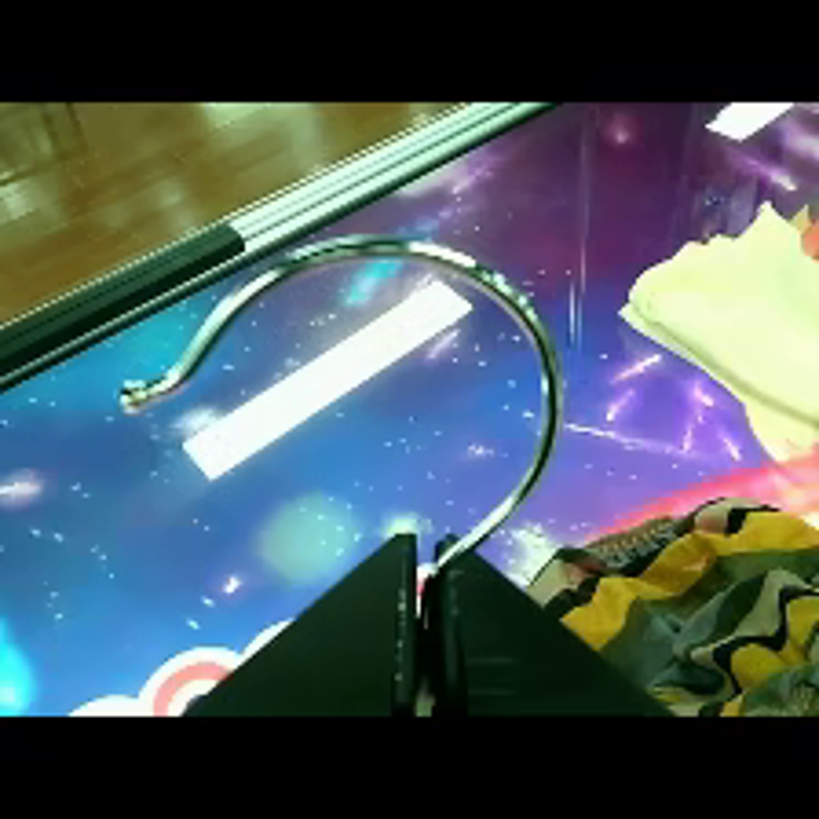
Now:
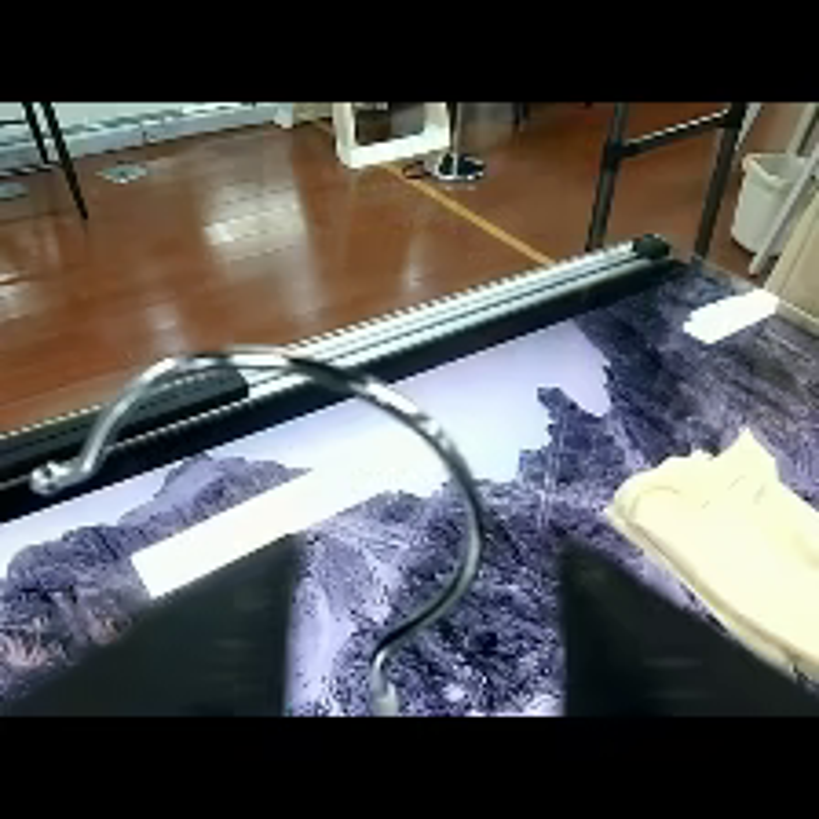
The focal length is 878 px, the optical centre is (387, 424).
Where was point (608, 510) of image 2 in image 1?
[626, 309]
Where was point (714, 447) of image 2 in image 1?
[734, 230]
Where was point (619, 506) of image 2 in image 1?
[636, 304]
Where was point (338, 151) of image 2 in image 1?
out of view
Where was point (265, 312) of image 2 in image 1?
[267, 172]
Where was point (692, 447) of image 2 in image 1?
[710, 234]
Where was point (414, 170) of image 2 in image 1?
out of view
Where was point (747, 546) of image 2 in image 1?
[772, 325]
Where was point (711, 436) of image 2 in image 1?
[729, 220]
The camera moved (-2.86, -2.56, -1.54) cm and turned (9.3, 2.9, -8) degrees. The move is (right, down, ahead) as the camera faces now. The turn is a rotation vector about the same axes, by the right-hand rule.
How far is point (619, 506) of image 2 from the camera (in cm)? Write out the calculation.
Match in image 1: (636, 304)
Lens distortion: small
Without the rotation = (636, 304) rotated by (-9.3, -2.9, 8) degrees = (591, 479)
Shift in x = 591 - 619 = -28 px
Pixels from centre = 591 - 387 = 204 px
Depth = (focal length · move right - pixels from centre · move ahead) / shift = (878 · (-2.86) - 204 · (-1.54)) / (-28) = (-2511.08 - (-314.16)) / (-28) = -2196.92 / (-28) = 78.5 cm
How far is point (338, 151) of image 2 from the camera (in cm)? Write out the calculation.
Match in image 1: out of view, so can't triangulate
Estimated depth ≈ 320.2 cm
